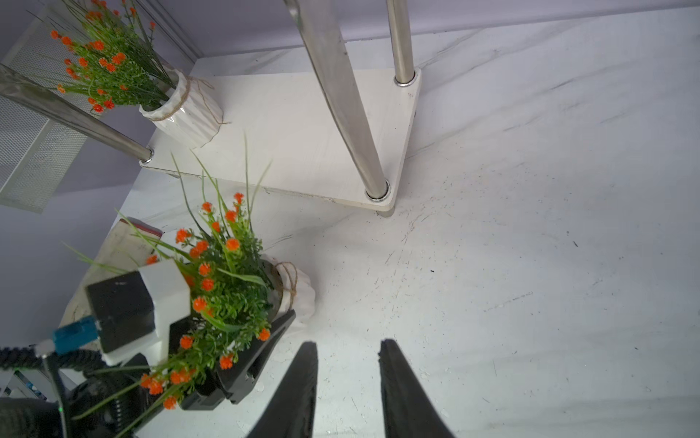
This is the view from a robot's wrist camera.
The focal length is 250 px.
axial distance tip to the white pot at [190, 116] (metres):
0.353
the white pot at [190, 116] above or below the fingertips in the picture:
above
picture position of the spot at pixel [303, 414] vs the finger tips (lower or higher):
lower
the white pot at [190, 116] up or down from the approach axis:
up
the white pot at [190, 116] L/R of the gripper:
left
